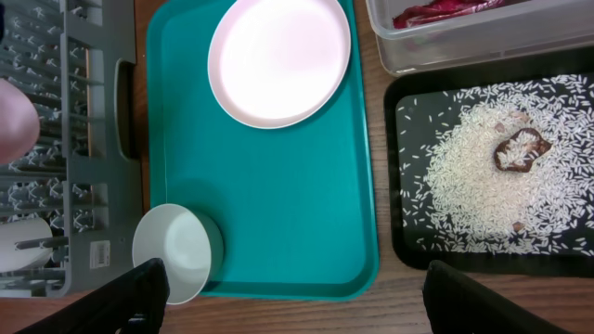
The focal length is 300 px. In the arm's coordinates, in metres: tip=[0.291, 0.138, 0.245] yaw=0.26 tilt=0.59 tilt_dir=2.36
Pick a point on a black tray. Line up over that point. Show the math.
Black tray: at (570, 61)
Spot straight below the gripper: (367, 213)
Error right in the picture ~ 0.183 m
Error up in the picture ~ 0.144 m
Picture right, in the arm's axes = (cos(yaw), sin(yaw)) = (cos(0.26), sin(0.26)) = (0.966, 0.257)
Picture up, in the arm's axes = (-sin(yaw), cos(yaw)) = (-0.257, 0.966)
Move = error right * picture right + error up * picture up = 0.183 * (0.966, 0.257) + 0.144 * (-0.257, 0.966) = (0.140, 0.186) m
Target = tip + move = (0.291, 0.138) + (0.140, 0.186) = (0.431, 0.324) m
Distance to move = sqrt(0.140**2 + 0.186**2) = 0.233 m
Lined up to begin with (within 0.02 m)? 0.233 >= 0.02, so no
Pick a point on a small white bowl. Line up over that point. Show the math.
Small white bowl: at (178, 237)
Spot straight below the gripper: (367, 213)
Error right in the picture ~ -0.254 m
Error up in the picture ~ -0.043 m
Picture right, in the arm's axes = (cos(yaw), sin(yaw)) = (cos(0.26), sin(0.26)) = (0.966, 0.257)
Picture up, in the arm's axes = (-sin(yaw), cos(yaw)) = (-0.257, 0.966)
Move = error right * picture right + error up * picture up = -0.254 * (0.966, 0.257) + (-0.043) * (-0.257, 0.966) = (-0.234, -0.107) m
Target = tip + move = (0.291, 0.138) + (-0.234, -0.107) = (0.057, 0.031) m
Distance to move = sqrt((-0.234)**2 + (-0.107)**2) = 0.257 m
Lined up to begin with (within 0.02 m)? 0.257 >= 0.02, so no
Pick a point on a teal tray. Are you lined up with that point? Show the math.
Teal tray: at (279, 182)
Spot straight below the gripper: (367, 213)
Error right in the picture ~ -0.106 m
Error up in the picture ~ 0.033 m
Picture right, in the arm's axes = (cos(yaw), sin(yaw)) = (cos(0.26), sin(0.26)) = (0.966, 0.257)
Picture up, in the arm's axes = (-sin(yaw), cos(yaw)) = (-0.257, 0.966)
Move = error right * picture right + error up * picture up = -0.106 * (0.966, 0.257) + 0.033 * (-0.257, 0.966) = (-0.111, 0.005) m
Target = tip + move = (0.291, 0.138) + (-0.111, 0.005) = (0.180, 0.143) m
Distance to move = sqrt((-0.111)**2 + 0.005**2) = 0.111 m
Lined up (within 0.02 m)? 0.111 >= 0.02, so no
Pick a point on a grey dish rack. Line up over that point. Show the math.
Grey dish rack: at (71, 185)
Spot straight below the gripper: (367, 213)
Error right in the picture ~ -0.337 m
Error up in the picture ~ 0.029 m
Picture right, in the arm's axes = (cos(yaw), sin(yaw)) = (cos(0.26), sin(0.26)) = (0.966, 0.257)
Picture up, in the arm's axes = (-sin(yaw), cos(yaw)) = (-0.257, 0.966)
Move = error right * picture right + error up * picture up = -0.337 * (0.966, 0.257) + 0.029 * (-0.257, 0.966) = (-0.333, -0.059) m
Target = tip + move = (0.291, 0.138) + (-0.333, -0.059) = (-0.042, 0.079) m
Distance to move = sqrt((-0.333)**2 + (-0.059)**2) = 0.338 m
Lined up to begin with (within 0.02 m)? 0.338 >= 0.02, so no
